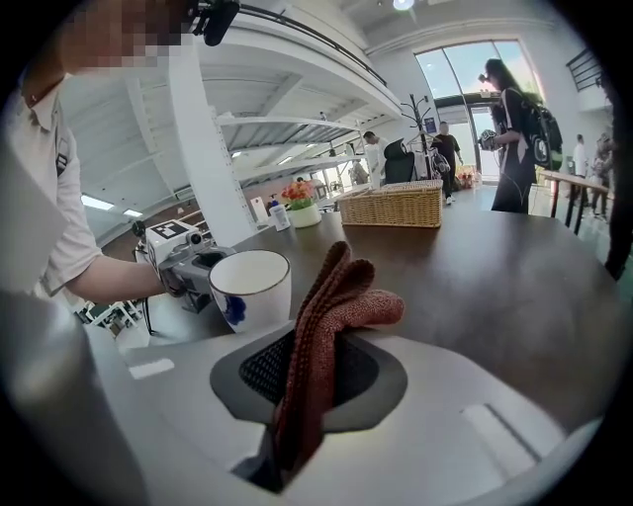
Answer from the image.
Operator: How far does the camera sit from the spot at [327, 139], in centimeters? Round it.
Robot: 217 centimeters.
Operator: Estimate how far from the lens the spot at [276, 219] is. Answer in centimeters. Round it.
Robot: 69 centimeters.
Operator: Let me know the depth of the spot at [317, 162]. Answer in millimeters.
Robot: 1434 millimeters.
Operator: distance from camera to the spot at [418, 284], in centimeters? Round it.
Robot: 19 centimeters.
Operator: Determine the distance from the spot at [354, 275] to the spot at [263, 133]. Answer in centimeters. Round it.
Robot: 174 centimeters.
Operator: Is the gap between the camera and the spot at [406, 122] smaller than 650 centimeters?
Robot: Yep.
